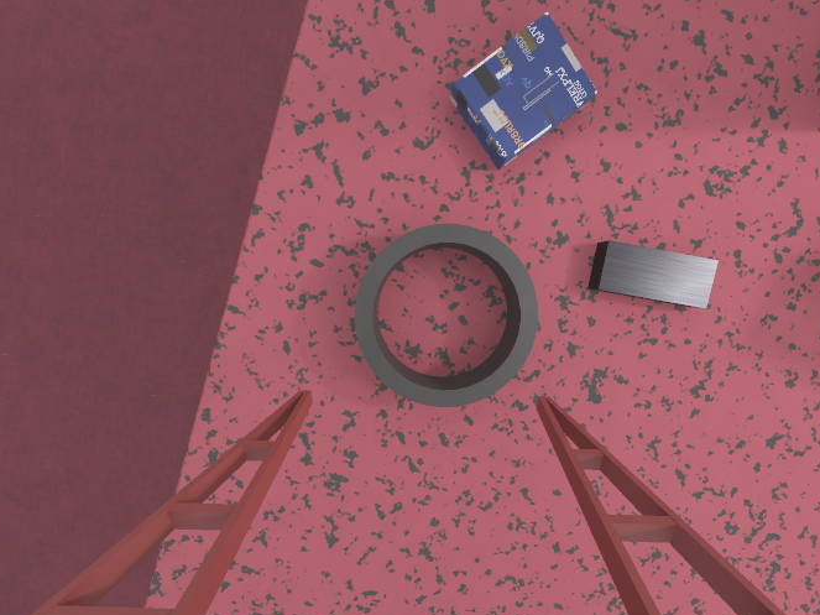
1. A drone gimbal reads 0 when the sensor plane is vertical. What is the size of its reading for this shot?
86 degrees
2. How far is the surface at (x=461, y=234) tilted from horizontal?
0 degrees
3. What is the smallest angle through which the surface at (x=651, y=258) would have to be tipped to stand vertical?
90 degrees
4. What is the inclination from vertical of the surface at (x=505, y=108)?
90 degrees
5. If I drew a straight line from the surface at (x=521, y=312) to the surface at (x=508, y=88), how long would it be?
11.4 cm
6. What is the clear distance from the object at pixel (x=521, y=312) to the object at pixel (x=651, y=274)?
4.0 cm
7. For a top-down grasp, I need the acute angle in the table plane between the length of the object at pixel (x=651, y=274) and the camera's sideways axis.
10 degrees
